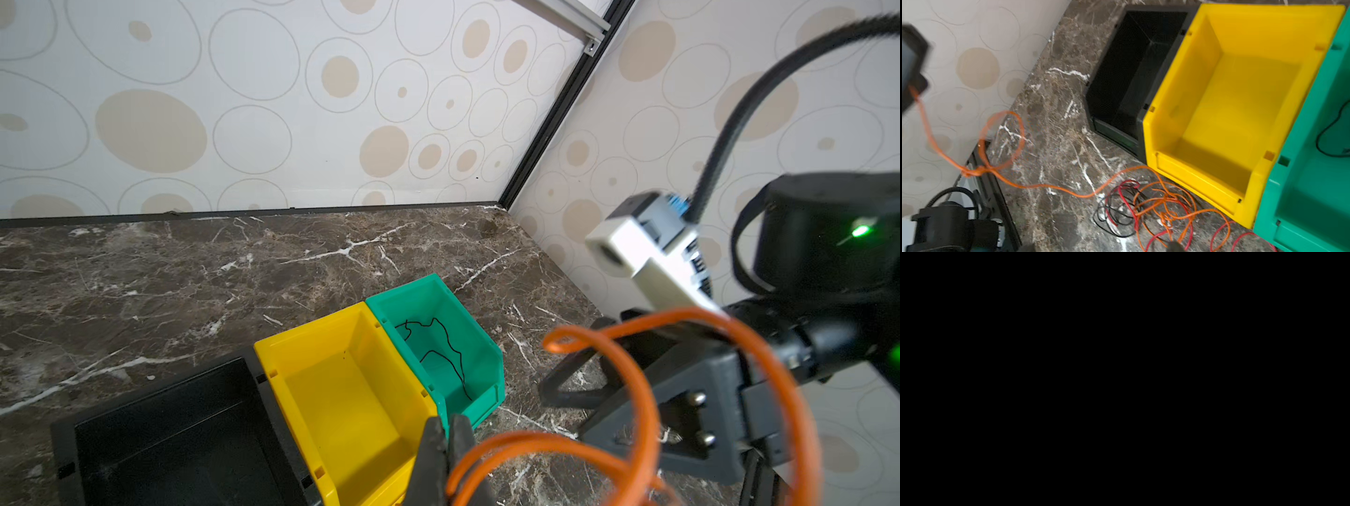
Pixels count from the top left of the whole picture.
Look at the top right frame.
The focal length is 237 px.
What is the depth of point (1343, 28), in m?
0.175
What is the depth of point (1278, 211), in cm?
19.1
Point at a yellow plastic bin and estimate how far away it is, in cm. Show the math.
Pixel: (1267, 9)
Opposite edges: (1172, 64), (1296, 117)
Span in the image = √((1296 - 1172)² + (117 - 64)²) = 135 px
True span ≈ 11.9 cm
Distance = focal length × true span / span in the image = 237 × 11.9 / 135 = 20.9 cm
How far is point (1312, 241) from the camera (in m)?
0.175
